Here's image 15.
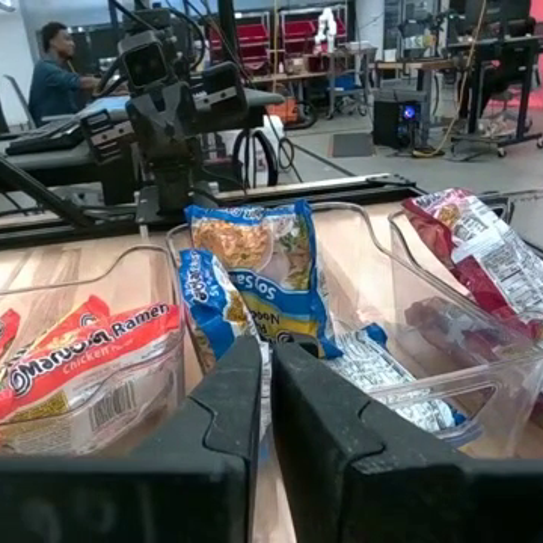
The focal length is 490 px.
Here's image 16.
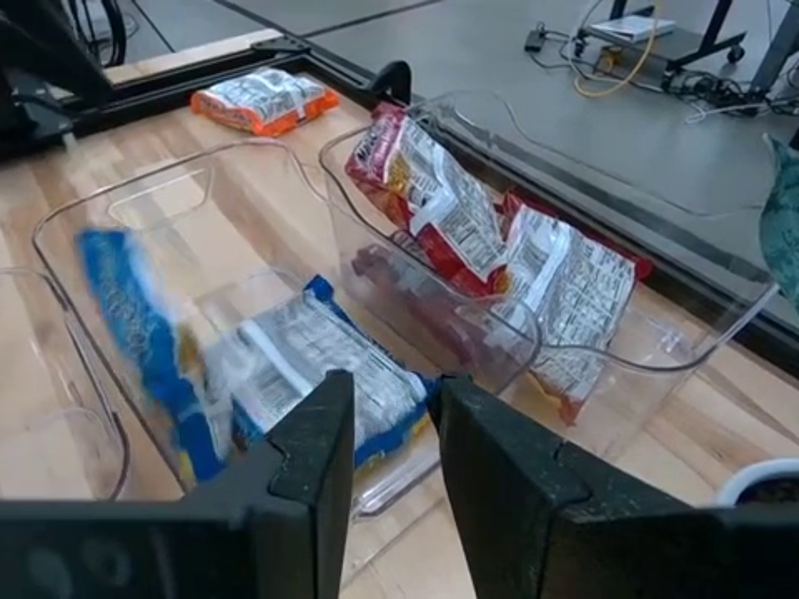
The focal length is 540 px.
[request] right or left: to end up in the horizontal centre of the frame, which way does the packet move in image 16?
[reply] Right.
